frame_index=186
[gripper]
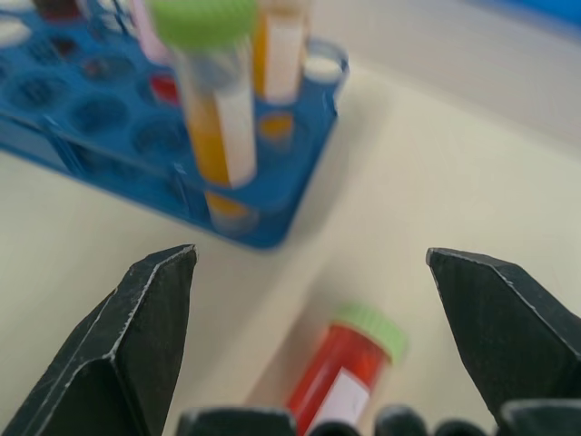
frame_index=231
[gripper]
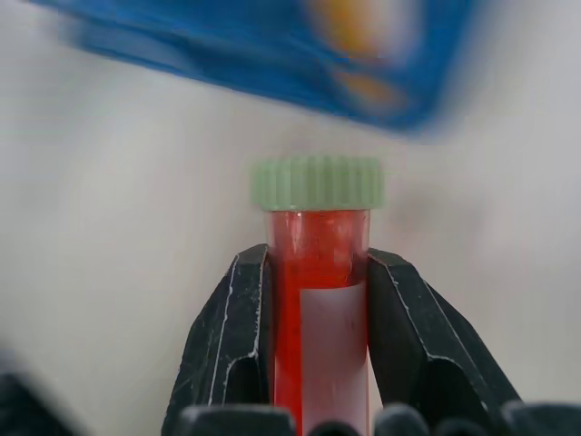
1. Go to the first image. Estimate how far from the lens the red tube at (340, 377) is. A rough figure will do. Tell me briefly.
15 cm from the camera.
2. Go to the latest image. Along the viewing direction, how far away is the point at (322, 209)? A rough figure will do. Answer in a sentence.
I'd estimate 8 cm.
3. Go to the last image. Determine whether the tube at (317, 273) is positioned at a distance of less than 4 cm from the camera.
No.
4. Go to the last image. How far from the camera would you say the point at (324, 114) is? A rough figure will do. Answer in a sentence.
That's 18 cm.
